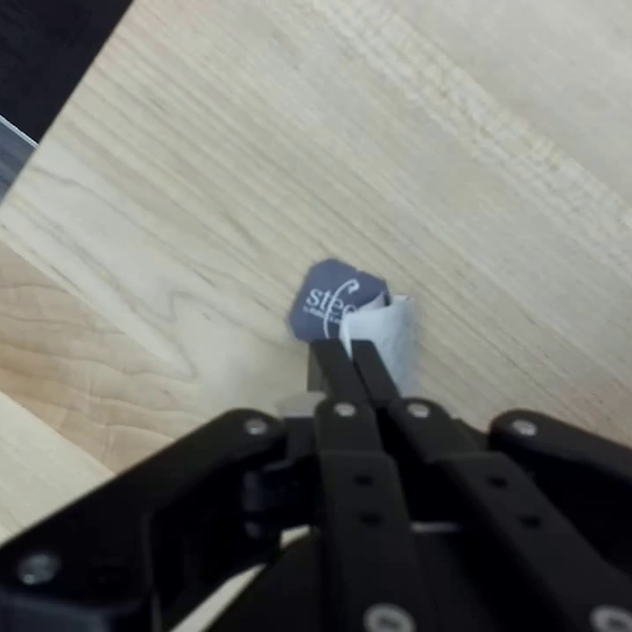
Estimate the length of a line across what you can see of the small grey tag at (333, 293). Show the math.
Actual span ≈ 2.8 cm
Edges: (292, 331), (358, 271)
Span in the image = √((358 − 292)² + (331 − 271)²) = 89 px
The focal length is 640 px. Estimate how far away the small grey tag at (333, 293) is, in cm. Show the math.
Depth = focal length × actual span ÷ span in the image = 640 × 2.8 ÷ 89 = 20.1 cm
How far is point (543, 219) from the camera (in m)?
0.194
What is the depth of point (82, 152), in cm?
19.8
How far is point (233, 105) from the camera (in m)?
0.193
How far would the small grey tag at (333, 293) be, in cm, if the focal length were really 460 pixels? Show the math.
Depth = focal length × actual span ÷ span in the image = 460 × 2.8 ÷ 89 = 14.5 cm
